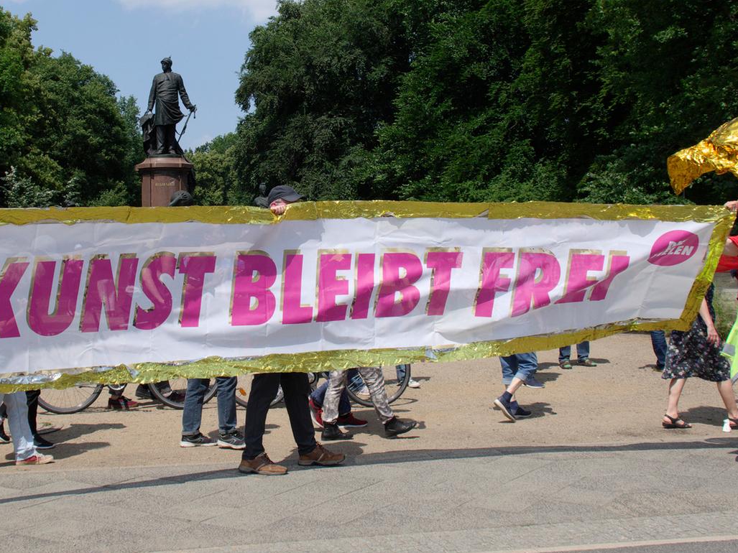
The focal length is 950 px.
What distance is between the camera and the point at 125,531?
5283 millimetres

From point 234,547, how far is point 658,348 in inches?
292

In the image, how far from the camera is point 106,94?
7490 centimetres

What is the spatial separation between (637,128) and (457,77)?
10.5m

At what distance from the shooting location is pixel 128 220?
6012 mm

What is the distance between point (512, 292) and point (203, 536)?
287 centimetres

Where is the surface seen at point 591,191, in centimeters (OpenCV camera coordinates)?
(611, -236, 2671)

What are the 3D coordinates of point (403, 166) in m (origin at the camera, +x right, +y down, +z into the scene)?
(1.39, -4.51, 39.16)

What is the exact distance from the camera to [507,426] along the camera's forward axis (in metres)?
8.54

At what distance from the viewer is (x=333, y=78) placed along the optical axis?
146ft

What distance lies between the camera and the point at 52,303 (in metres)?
5.79

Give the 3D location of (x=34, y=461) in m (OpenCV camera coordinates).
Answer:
(-2.58, 1.43, 7.19)

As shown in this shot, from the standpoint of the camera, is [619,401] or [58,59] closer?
[619,401]

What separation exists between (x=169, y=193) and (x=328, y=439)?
450 inches

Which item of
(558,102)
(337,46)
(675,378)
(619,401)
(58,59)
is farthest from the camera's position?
(58,59)

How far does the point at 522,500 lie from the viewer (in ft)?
19.4

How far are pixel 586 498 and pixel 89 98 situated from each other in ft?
212

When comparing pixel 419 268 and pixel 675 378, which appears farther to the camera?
pixel 675 378

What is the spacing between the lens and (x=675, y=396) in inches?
325

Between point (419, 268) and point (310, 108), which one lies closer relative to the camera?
point (419, 268)

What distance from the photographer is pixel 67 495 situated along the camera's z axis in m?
6.02

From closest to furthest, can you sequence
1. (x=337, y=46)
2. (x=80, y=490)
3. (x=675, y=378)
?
1. (x=80, y=490)
2. (x=675, y=378)
3. (x=337, y=46)

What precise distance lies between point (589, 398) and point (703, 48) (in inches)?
569
